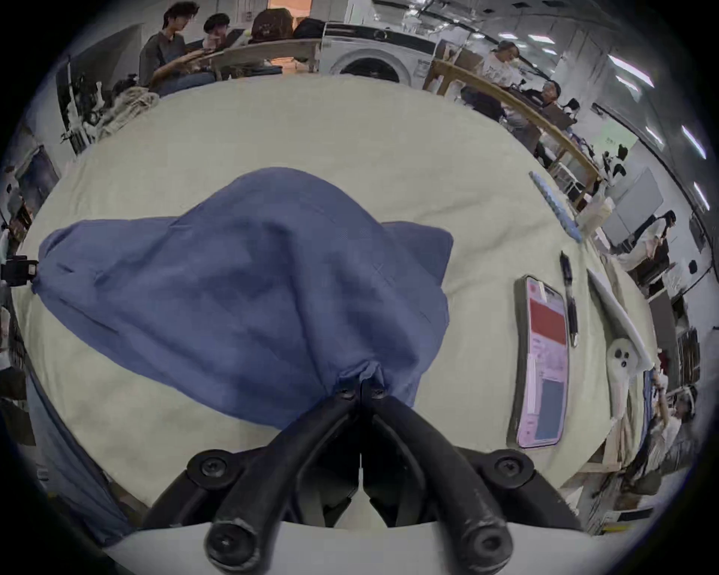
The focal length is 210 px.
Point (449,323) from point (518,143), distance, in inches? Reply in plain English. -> Taking depth into account, point (449,323) and point (518,143) are 33.0 inches apart.
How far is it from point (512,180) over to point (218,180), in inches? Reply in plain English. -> The segment joining point (512,180) and point (218,180) has a length of 17.7 inches.
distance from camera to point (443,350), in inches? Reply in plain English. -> Looking through the camera, point (443,350) is about 5.4 inches away.
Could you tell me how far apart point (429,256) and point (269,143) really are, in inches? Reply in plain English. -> In the real scene, point (429,256) and point (269,143) are separated by 9.1 inches, point to point.
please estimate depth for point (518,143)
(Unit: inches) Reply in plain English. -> The camera sees point (518,143) at a depth of 20.2 inches.
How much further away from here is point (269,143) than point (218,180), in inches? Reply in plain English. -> From the viewpoint, point (269,143) is farther than point (218,180) by approximately 1.5 inches.
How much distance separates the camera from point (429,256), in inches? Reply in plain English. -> The picture puts point (429,256) at a depth of 6.4 inches.
